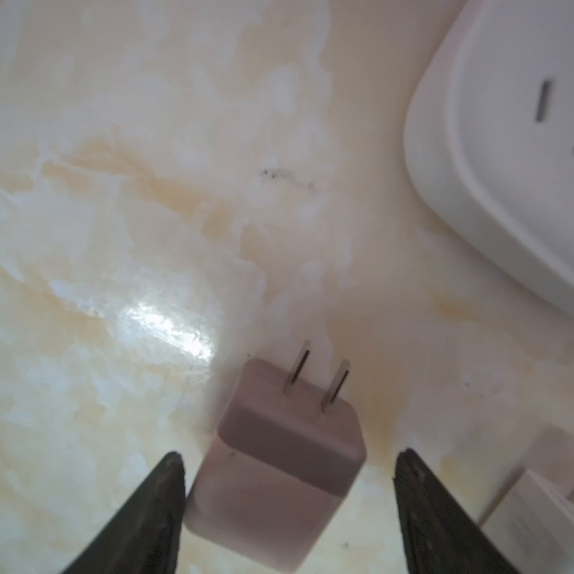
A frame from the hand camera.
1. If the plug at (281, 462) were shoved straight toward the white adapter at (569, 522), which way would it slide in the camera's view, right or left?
Right.
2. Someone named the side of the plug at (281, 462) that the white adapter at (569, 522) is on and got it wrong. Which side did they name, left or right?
Left.
